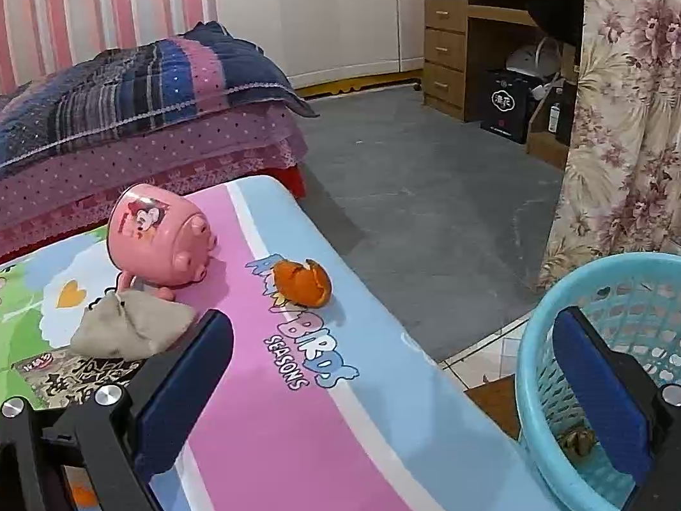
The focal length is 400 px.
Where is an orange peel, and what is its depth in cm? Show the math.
Position in the image: (303, 283)
Opposite edges: (273, 283), (332, 284)
Size in the image = sqrt((332 - 273)^2 + (284 - 283)^2) = 59 px
Actual size ≈ 4.1 cm
Distance = focal length * actual size / size in the image = 400 * 4.1 / 59 = 27.8 cm
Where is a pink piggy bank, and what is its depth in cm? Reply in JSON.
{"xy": [161, 238], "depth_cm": 25.4}
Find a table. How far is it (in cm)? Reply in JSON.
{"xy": [327, 468], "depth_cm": 17.0}
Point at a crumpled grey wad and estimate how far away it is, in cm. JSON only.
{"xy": [132, 324], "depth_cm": 21.9}
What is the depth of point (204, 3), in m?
2.331
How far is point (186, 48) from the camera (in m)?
1.287
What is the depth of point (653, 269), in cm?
27.8
